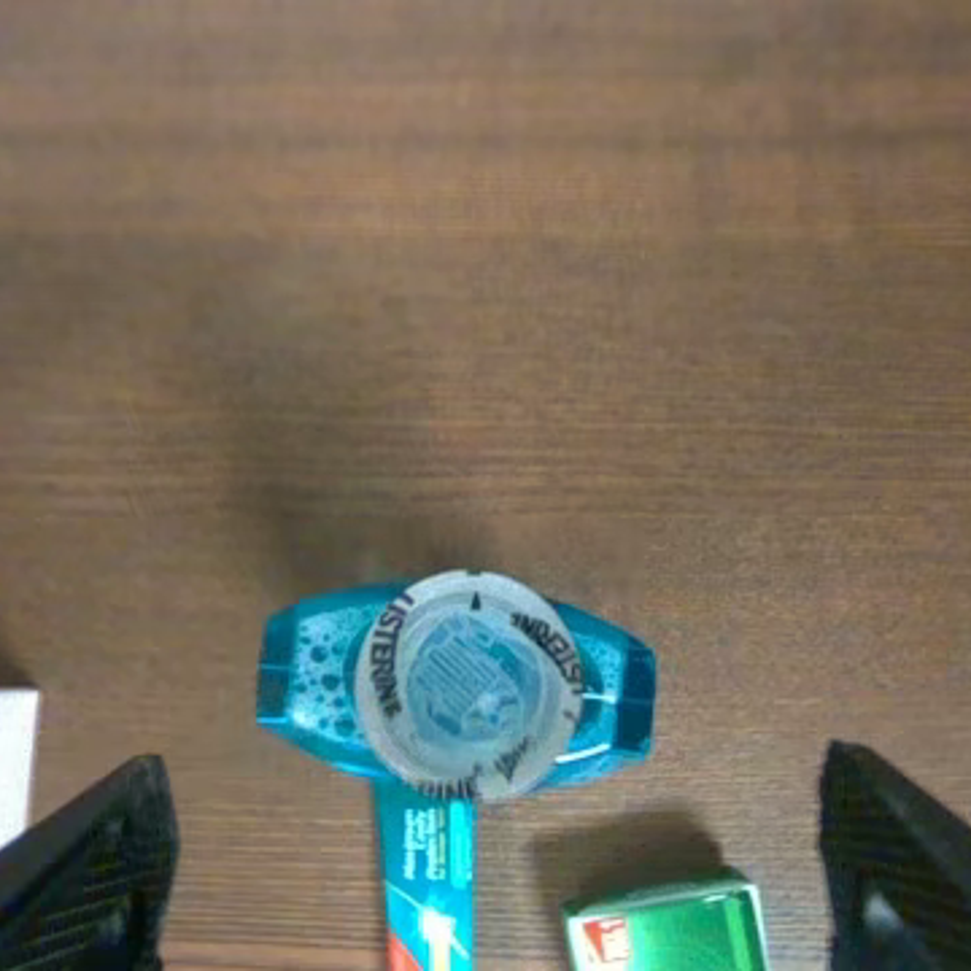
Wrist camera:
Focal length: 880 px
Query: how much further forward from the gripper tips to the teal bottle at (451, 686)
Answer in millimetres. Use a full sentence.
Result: Ignoring sideways offset, the teal bottle at (451, 686) is ahead of the fingertips along the tool axis by 25mm.
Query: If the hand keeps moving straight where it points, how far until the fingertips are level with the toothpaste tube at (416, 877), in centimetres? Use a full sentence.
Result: Ignoring sideways offset, the toothpaste tube at (416, 877) is ahead of the fingertips along the tool axis by 11.8cm.
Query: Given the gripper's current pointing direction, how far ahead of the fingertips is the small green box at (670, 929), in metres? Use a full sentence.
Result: To be level with the small green box at (670, 929), the gripper must still advance 0.103m.
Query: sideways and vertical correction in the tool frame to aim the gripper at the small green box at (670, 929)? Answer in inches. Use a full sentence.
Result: The in-plane displacement from the gripper axis to the small green box at (670, 929) amounts to 2.3in right and 5.9in down.
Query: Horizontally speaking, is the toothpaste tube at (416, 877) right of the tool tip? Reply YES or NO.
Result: NO
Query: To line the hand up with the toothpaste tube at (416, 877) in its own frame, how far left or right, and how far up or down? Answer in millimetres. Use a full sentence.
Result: The in-plane displacement from the gripper axis to the toothpaste tube at (416, 877) amounts to 15mm left and 147mm down.
